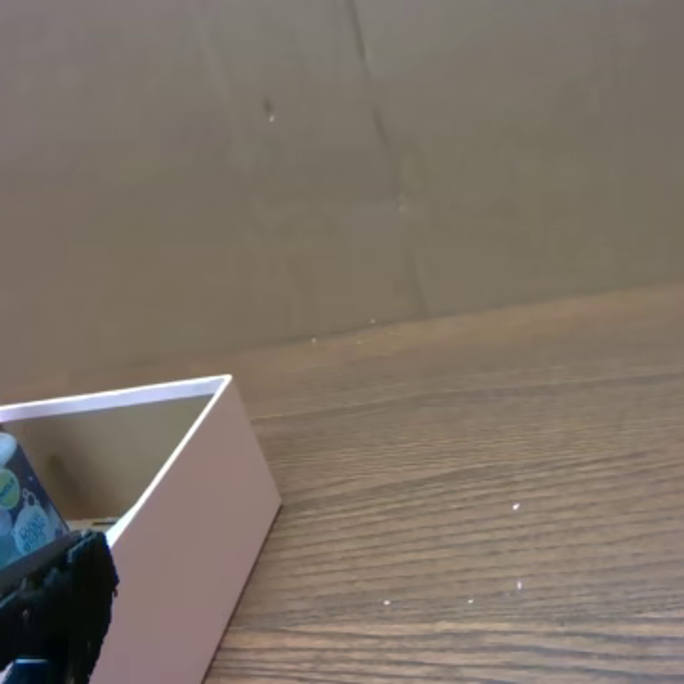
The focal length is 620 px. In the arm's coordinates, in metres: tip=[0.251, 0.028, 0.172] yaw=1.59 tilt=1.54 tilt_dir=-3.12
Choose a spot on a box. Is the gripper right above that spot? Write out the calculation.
Box: pixel (206, 523)
Going straight down, the gripper lands: below the picture
Gap right in the picture ~ -0.135 m
Gap up in the picture ~ 0.179 m
Picture right, in the arm's axes = (cos(yaw), sin(yaw)) = (cos(1.59), sin(1.59)) = (-0.019, 1.000)
Picture up, in the arm's axes = (-sin(yaw), cos(yaw)) = (-1.000, -0.019)
Move = gap right * picture right + gap up * picture up = -0.135 * (-0.019, 1.000) + 0.179 * (-1.000, -0.019) = (-0.176, -0.138) m
Goal = tip + move = (0.251, 0.028) + (-0.176, -0.138) = (0.075, -0.110) m
Length of the move = sqrt((-0.176)**2 + (-0.138)**2) = 0.224 m
Lined up (within 0.02 m)? 0.224 >= 0.02, so no
